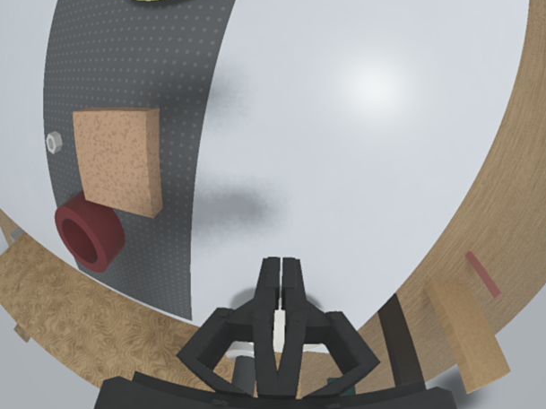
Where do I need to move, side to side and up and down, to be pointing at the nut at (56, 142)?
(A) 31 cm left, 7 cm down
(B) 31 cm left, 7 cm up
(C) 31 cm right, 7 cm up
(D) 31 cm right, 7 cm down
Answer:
(B) 31 cm left, 7 cm up
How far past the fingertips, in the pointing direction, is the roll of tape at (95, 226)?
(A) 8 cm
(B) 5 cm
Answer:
(A) 8 cm
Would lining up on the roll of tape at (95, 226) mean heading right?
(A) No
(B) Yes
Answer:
(A) No
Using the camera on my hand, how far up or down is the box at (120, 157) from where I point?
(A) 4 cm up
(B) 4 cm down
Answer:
(A) 4 cm up
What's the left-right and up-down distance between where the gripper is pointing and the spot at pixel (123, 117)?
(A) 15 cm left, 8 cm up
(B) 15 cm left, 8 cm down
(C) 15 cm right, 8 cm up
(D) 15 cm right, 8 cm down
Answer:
(A) 15 cm left, 8 cm up
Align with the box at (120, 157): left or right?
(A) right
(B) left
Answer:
(B) left
